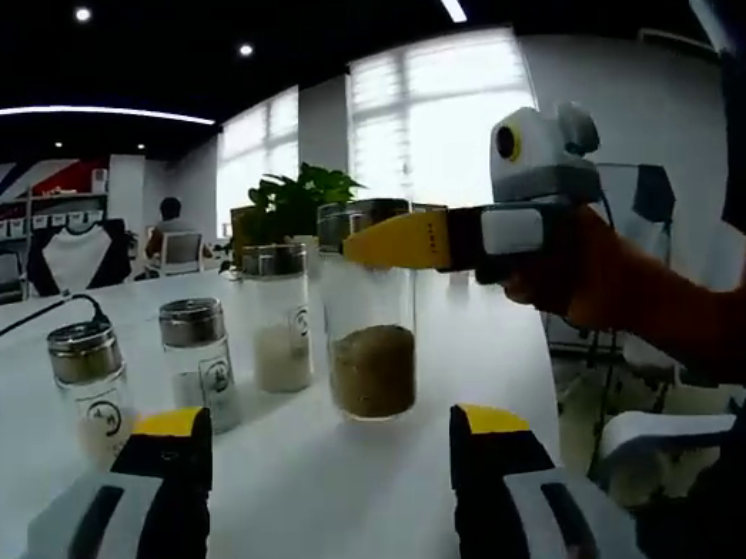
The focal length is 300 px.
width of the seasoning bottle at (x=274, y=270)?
Maybe 4.4 centimetres.

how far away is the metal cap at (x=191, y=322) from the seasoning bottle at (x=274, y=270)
That's roughly 8.0 centimetres.

